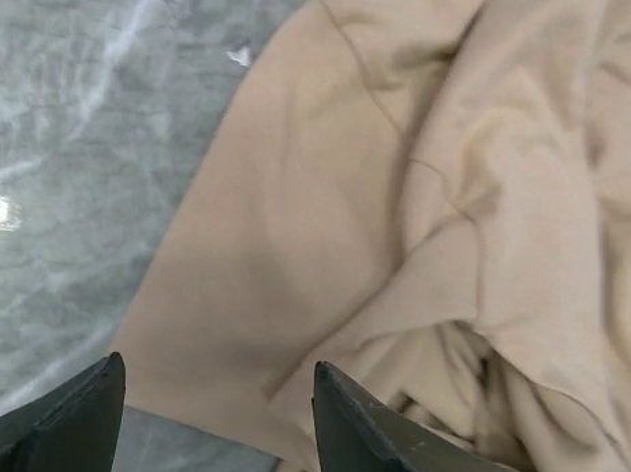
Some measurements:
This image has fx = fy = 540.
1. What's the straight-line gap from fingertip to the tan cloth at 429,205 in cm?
Estimated at 13.1cm.
